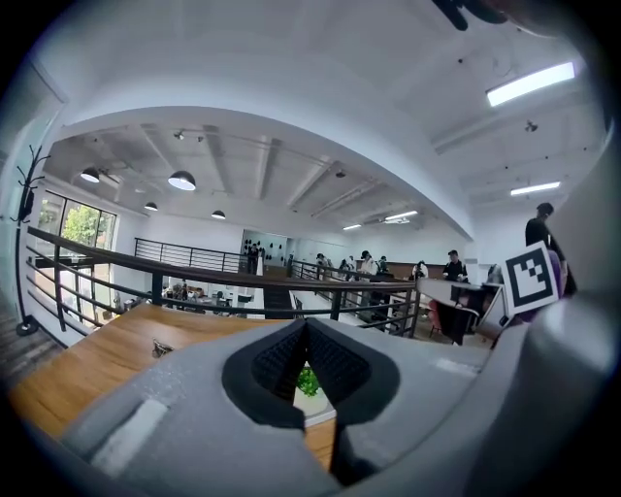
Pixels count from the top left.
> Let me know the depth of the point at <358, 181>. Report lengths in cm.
It's roughly 407cm from the lens.
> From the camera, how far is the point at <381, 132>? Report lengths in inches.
I'd estimate 57in.
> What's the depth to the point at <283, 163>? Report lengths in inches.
About 155in.
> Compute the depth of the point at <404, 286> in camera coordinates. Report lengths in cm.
The point at <404, 286> sits about 152cm away.
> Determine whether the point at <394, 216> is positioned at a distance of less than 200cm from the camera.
No
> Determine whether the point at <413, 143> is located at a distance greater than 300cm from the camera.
No
